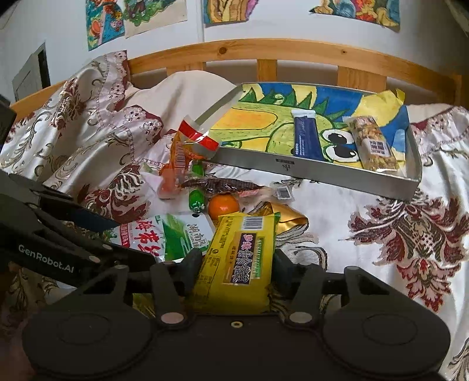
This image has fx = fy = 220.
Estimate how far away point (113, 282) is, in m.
0.07
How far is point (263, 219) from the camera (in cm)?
16.2
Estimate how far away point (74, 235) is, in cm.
10.0
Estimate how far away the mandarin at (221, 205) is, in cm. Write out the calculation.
True span ~ 3.4 cm
Endpoints: (208, 213), (236, 198)
Span in the image = sqrt((236 - 208)**2 + (213 - 198)**2) = 32 px
Distance = focal length * true span / span in the image = 220 * 3.4 / 32 = 23.4 cm
